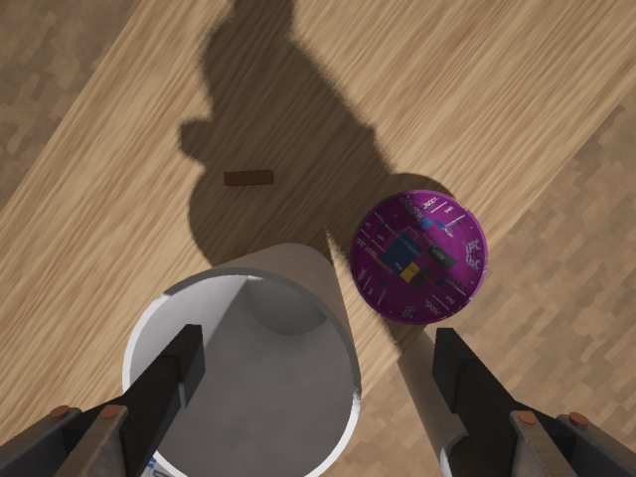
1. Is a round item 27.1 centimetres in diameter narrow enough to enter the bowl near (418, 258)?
nope
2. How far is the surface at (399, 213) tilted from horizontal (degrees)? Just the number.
46
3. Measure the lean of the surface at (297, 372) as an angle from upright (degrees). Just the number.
2
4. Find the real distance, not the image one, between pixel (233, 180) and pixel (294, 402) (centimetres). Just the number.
24.6
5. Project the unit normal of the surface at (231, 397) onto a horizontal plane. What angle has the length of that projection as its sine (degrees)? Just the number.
88
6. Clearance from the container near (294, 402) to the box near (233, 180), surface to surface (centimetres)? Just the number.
7.3
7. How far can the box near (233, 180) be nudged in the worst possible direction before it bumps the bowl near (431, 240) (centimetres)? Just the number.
11.5
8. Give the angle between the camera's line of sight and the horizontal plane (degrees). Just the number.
84
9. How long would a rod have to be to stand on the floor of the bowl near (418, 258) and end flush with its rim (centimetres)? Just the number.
4.7
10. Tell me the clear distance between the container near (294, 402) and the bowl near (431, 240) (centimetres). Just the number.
1.6
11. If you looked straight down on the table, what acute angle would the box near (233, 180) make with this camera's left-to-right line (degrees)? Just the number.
3
